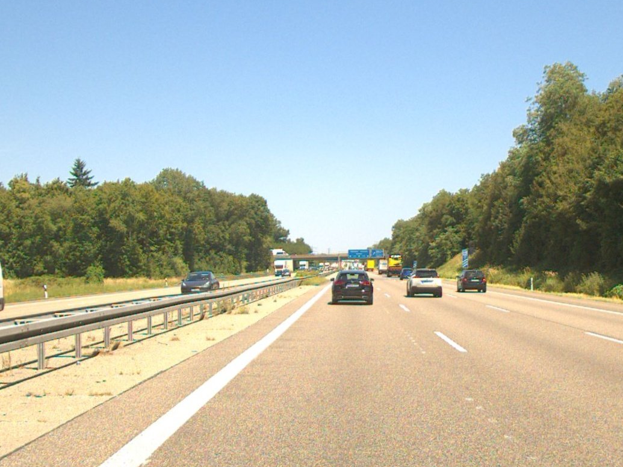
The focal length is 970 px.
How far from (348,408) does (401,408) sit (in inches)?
23.5

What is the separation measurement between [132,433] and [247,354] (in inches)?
346

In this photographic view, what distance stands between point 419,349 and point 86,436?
35.8ft

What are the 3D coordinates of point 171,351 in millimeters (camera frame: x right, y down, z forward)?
(-2718, 2187, 19057)

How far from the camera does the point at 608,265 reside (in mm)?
63911

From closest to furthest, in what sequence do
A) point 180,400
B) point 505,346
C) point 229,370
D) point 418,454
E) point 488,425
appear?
point 418,454 < point 488,425 < point 180,400 < point 229,370 < point 505,346

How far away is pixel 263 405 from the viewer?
11227 mm

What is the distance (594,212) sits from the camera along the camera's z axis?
228ft

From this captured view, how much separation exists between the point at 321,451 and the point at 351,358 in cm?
871

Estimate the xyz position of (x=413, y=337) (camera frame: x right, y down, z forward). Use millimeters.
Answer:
(2409, 2351, 22786)

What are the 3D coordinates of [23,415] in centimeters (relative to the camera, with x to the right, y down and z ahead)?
(-309, 187, 1064)

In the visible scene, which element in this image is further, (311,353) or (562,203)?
(562,203)

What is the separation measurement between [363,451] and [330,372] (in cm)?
663

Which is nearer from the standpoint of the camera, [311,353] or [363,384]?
[363,384]

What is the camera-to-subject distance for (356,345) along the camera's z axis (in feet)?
66.1

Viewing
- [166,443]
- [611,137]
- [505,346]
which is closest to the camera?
[166,443]

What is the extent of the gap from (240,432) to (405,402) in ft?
9.11

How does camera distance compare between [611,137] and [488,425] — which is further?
[611,137]

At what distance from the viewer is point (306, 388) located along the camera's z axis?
505 inches

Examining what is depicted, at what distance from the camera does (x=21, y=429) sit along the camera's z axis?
31.6 feet

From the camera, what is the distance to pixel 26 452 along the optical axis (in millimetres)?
8387

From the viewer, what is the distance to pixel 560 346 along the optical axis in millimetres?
19833

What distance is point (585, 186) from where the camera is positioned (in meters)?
68.9
